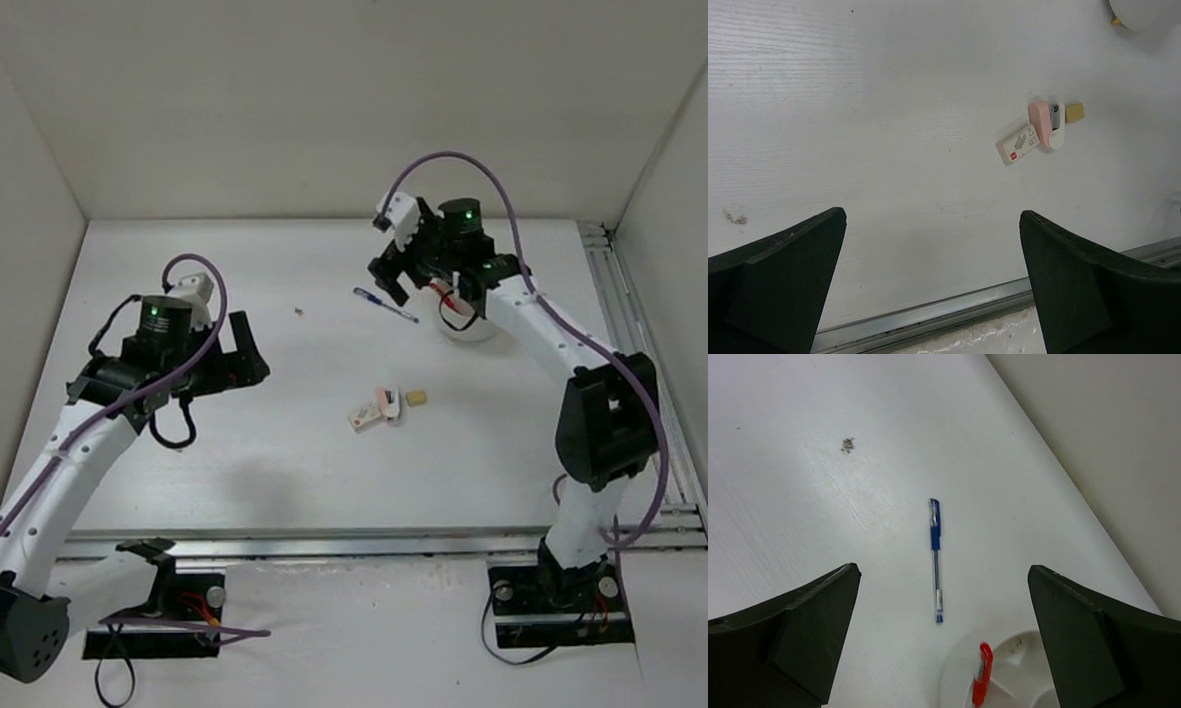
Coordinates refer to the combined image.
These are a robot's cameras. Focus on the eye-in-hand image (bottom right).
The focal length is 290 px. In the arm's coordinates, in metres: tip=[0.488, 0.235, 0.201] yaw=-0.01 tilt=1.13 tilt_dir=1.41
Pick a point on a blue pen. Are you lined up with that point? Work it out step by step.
Blue pen: pixel (935, 538)
Spot straight below the gripper: (891, 589)
Offset right in the picture ~ 0.051 m
Offset up in the picture ~ 0.062 m
Picture right, in the arm's axes = (cos(yaw), sin(yaw)) = (cos(-0.01), sin(-0.01)) = (1.000, -0.010)
Picture up, in the arm's axes = (-sin(yaw), cos(yaw)) = (0.010, 1.000)
Move = offset right * picture right + offset up * picture up = 0.051 * (1.000, -0.010) + 0.062 * (0.010, 1.000) = (0.052, 0.061) m
Goal = tip + move = (0.488, 0.235) + (0.052, 0.061) = (0.540, 0.296) m
Distance to move = sqrt(0.052**2 + 0.061**2) = 0.080 m
Lined up (within 0.02 m)? 0.080 >= 0.02, so no
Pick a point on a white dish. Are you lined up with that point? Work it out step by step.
White dish: pixel (956, 678)
Spot straight below the gripper: (891, 589)
Offset right in the picture ~ 0.077 m
Offset up in the picture ~ -0.098 m
Picture right, in the arm's axes = (cos(yaw), sin(yaw)) = (cos(-0.01), sin(-0.01)) = (1.000, -0.010)
Picture up, in the arm's axes = (-sin(yaw), cos(yaw)) = (0.010, 1.000)
Move = offset right * picture right + offset up * picture up = 0.077 * (1.000, -0.010) + (-0.098) * (0.010, 1.000) = (0.076, -0.099) m
Goal = tip + move = (0.488, 0.235) + (0.076, -0.099) = (0.564, 0.136) m
Distance to move = sqrt(0.076**2 + (-0.099)**2) = 0.125 m
Lined up (within 0.02 m)? 0.125 >= 0.02, so no
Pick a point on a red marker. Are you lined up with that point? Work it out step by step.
Red marker: pixel (981, 675)
Spot straight below the gripper: (891, 589)
Offset right in the picture ~ 0.065 m
Offset up in the picture ~ -0.074 m
Picture right, in the arm's axes = (cos(yaw), sin(yaw)) = (cos(-0.01), sin(-0.01)) = (1.000, -0.010)
Picture up, in the arm's axes = (-sin(yaw), cos(yaw)) = (0.010, 1.000)
Move = offset right * picture right + offset up * picture up = 0.065 * (1.000, -0.010) + (-0.074) * (0.010, 1.000) = (0.064, -0.075) m
Goal = tip + move = (0.488, 0.235) + (0.064, -0.075) = (0.552, 0.160) m
Distance to move = sqrt(0.064**2 + (-0.075)**2) = 0.099 m
Lined up (within 0.02 m)? 0.099 >= 0.02, so no
